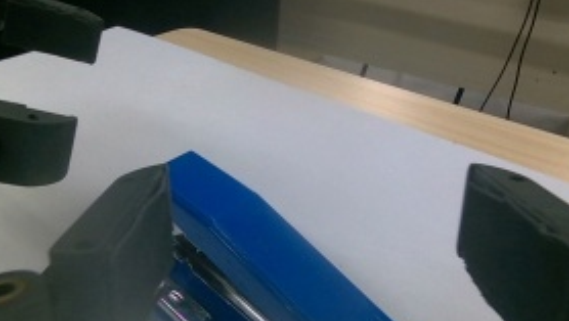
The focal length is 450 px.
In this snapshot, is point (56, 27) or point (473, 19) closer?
point (56, 27)

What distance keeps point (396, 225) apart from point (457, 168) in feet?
0.235

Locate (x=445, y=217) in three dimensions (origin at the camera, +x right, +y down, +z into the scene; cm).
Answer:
(8.6, 3.1, 23.9)

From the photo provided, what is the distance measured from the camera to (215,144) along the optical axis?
29.9cm

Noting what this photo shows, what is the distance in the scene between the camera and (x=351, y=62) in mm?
1550

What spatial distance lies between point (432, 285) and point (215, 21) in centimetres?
99.2

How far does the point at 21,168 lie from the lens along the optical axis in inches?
4.82

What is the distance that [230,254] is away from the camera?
0.150 meters

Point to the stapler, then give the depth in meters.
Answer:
[283,274], 0.143 meters

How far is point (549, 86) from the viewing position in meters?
1.243

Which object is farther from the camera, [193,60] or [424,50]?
[424,50]

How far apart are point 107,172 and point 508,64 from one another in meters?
1.255

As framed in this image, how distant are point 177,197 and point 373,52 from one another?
1.408m

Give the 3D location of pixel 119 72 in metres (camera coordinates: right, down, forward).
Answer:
(-0.149, -0.079, 0.398)

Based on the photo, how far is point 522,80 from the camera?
50.22 inches

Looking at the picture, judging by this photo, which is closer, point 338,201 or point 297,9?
point 338,201

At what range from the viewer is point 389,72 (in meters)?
1.529

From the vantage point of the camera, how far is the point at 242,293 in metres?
0.163
